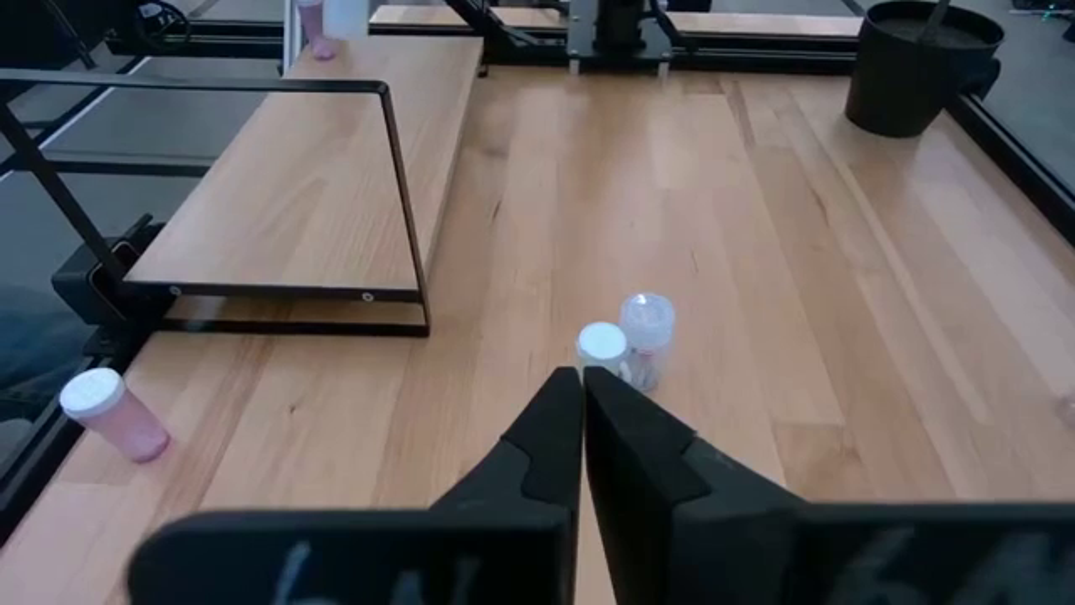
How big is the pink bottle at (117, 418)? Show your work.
True span ≈ 6.4 cm
Edge pixels: (75, 376), (155, 456)
Span in the image = √((155 − 75)² + (456 − 376)²) = 113 px
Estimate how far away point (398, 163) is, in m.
0.29
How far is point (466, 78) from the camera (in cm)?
55.9
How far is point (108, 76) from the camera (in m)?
0.26
